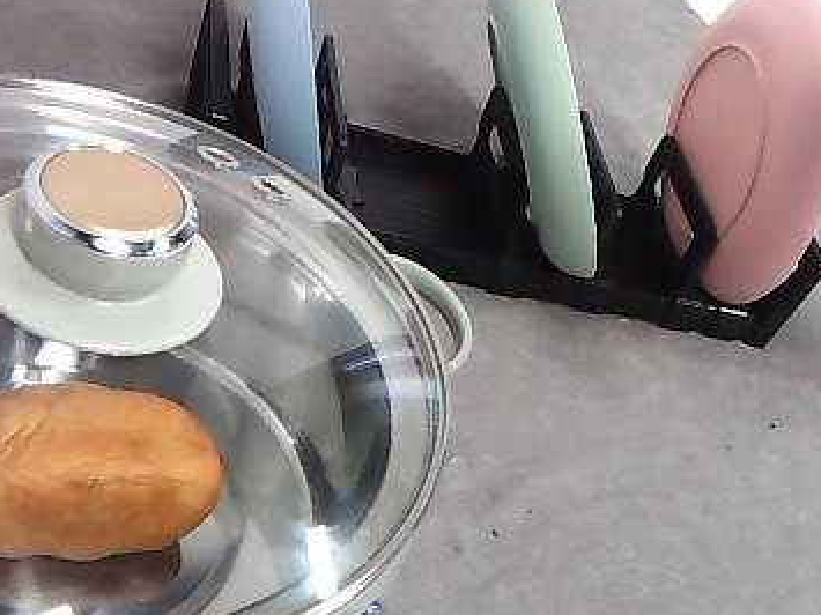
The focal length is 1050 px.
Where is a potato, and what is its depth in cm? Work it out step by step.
Pixel: (65, 472)
Endpoints: (72, 384), (72, 558)
Size in the image = 558 - 384 = 174 px
Physical size: about 6.0 cm
Distance = focal length * physical size / size in the image = 1050 * 6.0 / 174 = 36.2 cm
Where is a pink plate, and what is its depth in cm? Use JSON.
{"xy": [759, 98], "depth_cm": 63.6}
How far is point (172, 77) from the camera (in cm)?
67.2
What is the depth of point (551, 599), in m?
0.531
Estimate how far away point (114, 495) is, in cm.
35.6
